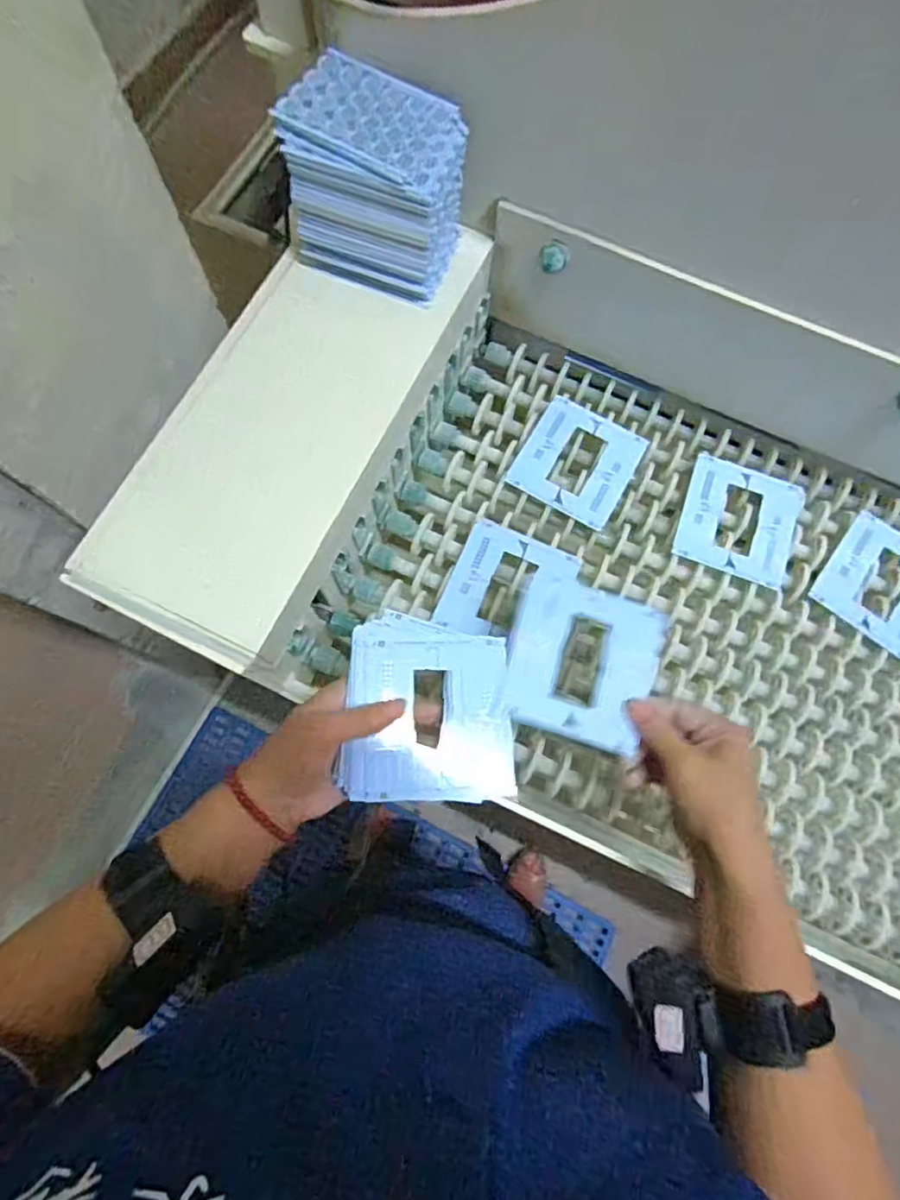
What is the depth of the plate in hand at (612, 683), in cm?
43.3
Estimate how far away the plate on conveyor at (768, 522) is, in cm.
54.7
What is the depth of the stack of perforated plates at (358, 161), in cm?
45.1
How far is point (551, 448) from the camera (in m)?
0.553
